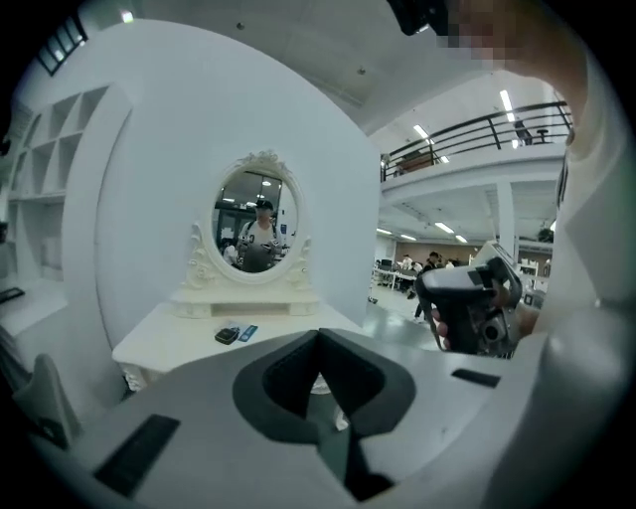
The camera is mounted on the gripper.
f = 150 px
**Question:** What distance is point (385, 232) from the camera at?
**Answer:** 453.7 centimetres

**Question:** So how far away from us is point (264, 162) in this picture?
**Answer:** 70.2 centimetres

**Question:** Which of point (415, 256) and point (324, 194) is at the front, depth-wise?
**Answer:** Point (324, 194)

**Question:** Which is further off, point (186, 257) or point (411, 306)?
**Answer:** Point (411, 306)

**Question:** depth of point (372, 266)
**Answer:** 117.9 centimetres

